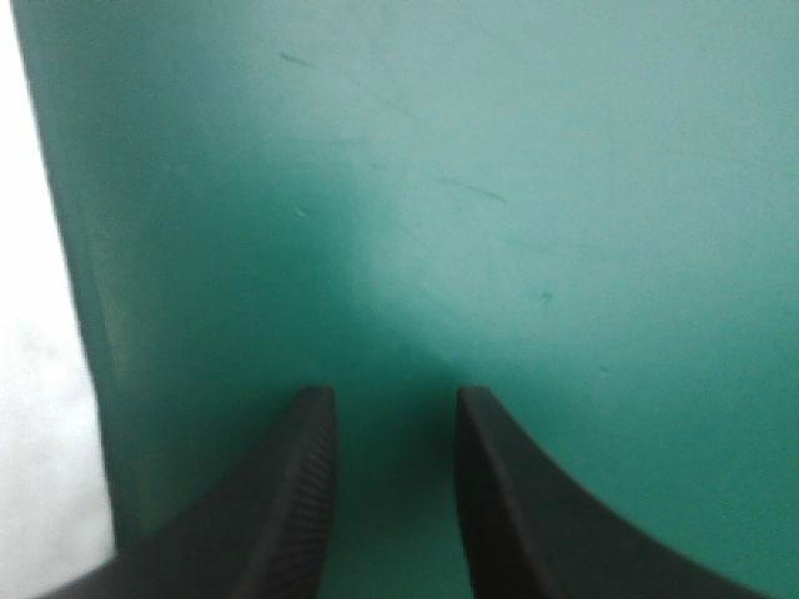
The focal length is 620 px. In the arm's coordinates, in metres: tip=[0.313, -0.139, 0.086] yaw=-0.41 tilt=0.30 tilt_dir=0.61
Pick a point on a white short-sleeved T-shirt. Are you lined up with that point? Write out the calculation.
White short-sleeved T-shirt: at (38, 376)
Spot straight below the gripper: (397, 420)
Gap right in the image ≈ -0.066 m
Gap up in the image ≈ 0.015 m
Image right, in the arm's axes = (cos(yaw), sin(yaw)) = (cos(-0.41), sin(-0.41)) = (0.917, -0.399)
Image up, in the arm's axes = (-sin(yaw), cos(yaw)) = (0.399, 0.917)
Move = gap right * image right + gap up * image up = -0.066 * (0.917, -0.399) + 0.015 * (0.399, 0.917) = (-0.055, 0.040) m
New position = tip + move = (0.313, -0.139) + (-0.055, 0.040) = (0.258, -0.099) m
Distance to move = sqrt((-0.055)^2 + 0.040^2) = 0.068 m
Lined up (within 0.02 m)? 0.068 >= 0.02, so no
